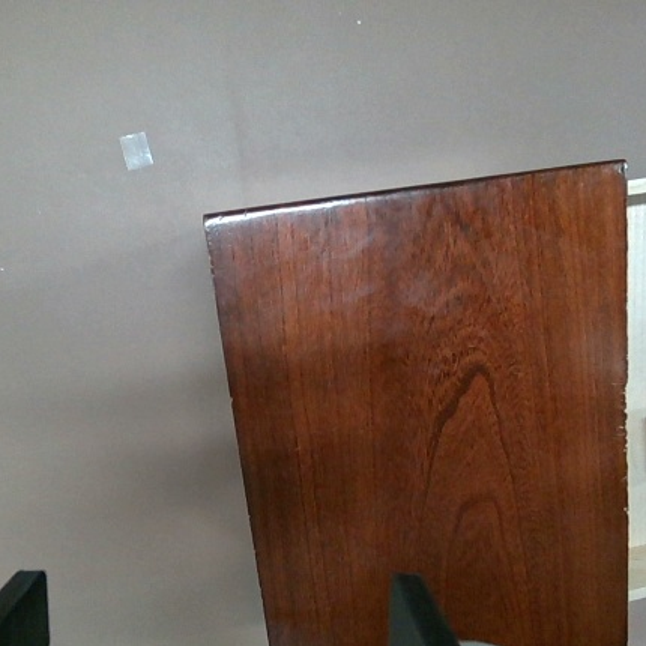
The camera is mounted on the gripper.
<question>In which direction and by how much should the end effector translate sideways to align with the box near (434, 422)? (in inches) No need to be exact. Reply in plain English.</question>
<answer>To line the gripper up with the box, it needs to move 5 inches to the right.</answer>
<question>How far is the box beyond where the jaws currently end, along the gripper axis? (in inches) No need to be exact. Reply in plain English.</question>
<answer>The box lies ahead of the gripper tips, along the gripper axis, by 8 inches.</answer>
